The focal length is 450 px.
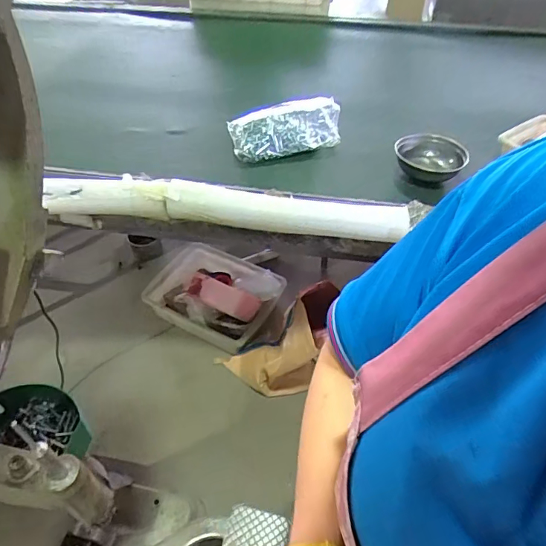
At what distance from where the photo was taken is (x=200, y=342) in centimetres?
179.3

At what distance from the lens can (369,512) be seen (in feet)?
0.74

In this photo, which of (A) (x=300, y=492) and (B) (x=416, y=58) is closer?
(A) (x=300, y=492)

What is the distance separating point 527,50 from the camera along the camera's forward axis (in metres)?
1.37

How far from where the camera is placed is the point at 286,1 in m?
1.67

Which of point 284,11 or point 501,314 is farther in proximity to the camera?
point 284,11

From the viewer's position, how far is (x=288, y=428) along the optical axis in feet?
4.94

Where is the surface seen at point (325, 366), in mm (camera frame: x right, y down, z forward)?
(47, 83, 404)

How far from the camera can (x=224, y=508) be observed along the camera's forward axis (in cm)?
135.5

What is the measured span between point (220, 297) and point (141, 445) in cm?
61.8

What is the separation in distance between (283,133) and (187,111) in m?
0.61

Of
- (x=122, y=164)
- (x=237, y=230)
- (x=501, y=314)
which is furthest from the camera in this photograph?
(x=122, y=164)

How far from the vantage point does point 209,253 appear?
2109 mm

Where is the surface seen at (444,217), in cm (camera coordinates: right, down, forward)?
(10.9, -3.5, 28.6)

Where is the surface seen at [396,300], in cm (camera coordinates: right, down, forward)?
(8.6, 1.9, 31.3)

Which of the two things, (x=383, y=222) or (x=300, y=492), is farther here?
(x=383, y=222)

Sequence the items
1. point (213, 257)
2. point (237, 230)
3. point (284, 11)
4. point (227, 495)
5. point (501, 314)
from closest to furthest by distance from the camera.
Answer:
point (501, 314)
point (237, 230)
point (227, 495)
point (284, 11)
point (213, 257)

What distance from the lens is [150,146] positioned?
1199mm

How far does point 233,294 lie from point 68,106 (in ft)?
2.89

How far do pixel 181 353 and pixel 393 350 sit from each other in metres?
1.60

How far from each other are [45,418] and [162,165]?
2.488 feet

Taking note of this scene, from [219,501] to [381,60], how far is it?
1426 mm

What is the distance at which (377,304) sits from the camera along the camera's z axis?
1.103 feet
